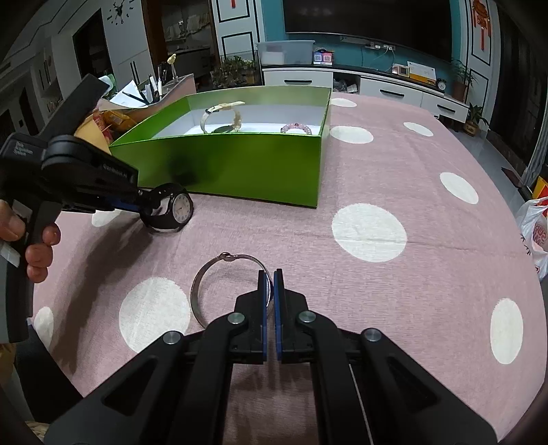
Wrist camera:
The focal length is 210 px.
The camera sees the point at x=318, y=295 at a depth of 14 cm.
Comparing the point at x=409, y=81 with the point at x=208, y=186, the object at greater depth is the point at x=409, y=81.
Between the point at x=197, y=340 and the point at x=343, y=50, the one closer to the camera is the point at x=197, y=340.
The point at x=370, y=139 is at a depth of 29 cm.
Looking through the camera, the point at x=417, y=262 is about 15 cm away.
